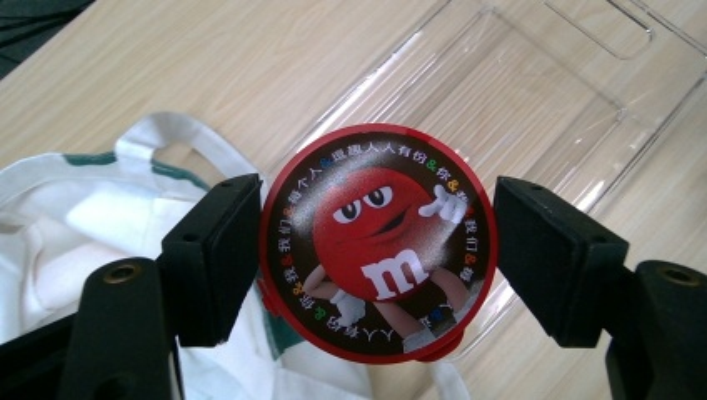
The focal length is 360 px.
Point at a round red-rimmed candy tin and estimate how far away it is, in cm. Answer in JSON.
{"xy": [379, 224], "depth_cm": 9.7}
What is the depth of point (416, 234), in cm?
9.7
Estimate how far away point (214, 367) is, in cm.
27.5
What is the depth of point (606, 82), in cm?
31.0
